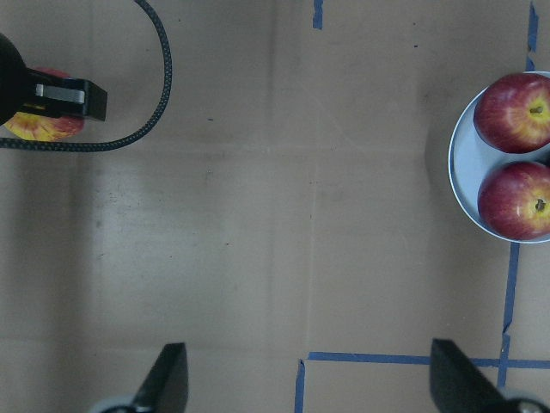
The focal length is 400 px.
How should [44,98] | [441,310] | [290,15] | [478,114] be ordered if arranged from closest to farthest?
[44,98], [478,114], [290,15], [441,310]

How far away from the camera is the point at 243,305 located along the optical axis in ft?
1.52

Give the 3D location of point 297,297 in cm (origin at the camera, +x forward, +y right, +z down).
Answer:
(46.3, 2.5, 10.4)

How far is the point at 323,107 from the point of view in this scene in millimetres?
443

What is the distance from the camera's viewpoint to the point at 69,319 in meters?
0.47

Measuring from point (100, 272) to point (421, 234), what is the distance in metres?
0.37

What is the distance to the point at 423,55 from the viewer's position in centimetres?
43.6

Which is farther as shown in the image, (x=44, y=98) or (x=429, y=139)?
(x=429, y=139)

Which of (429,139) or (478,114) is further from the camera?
(429,139)

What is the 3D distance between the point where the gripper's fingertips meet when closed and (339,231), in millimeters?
303

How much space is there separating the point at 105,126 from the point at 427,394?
48.6 centimetres

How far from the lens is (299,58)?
43.8cm

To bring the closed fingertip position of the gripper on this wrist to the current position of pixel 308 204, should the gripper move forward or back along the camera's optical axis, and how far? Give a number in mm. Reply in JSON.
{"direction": "forward", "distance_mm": 293}

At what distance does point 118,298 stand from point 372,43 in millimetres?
408

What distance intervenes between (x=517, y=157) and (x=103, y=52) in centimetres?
46.7

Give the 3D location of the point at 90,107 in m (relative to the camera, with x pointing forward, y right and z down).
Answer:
(0.317, -0.147, -0.080)

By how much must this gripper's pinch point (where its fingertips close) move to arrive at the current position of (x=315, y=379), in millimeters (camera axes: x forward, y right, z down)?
(312, 35, 146)

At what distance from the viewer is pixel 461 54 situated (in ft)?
1.43

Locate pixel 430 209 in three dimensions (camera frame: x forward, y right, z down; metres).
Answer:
(0.452, 0.174, 0.002)

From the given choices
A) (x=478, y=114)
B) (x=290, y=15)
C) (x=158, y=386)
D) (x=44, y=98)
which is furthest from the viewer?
(x=290, y=15)

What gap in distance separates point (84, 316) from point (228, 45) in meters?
0.35

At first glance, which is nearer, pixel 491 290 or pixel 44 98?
pixel 44 98

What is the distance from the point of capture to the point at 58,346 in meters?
0.47

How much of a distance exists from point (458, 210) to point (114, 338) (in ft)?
1.39

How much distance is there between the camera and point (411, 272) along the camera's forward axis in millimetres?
459

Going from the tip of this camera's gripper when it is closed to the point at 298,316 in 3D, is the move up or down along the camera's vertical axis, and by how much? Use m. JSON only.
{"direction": "down", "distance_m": 0.068}

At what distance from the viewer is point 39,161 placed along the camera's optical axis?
451mm
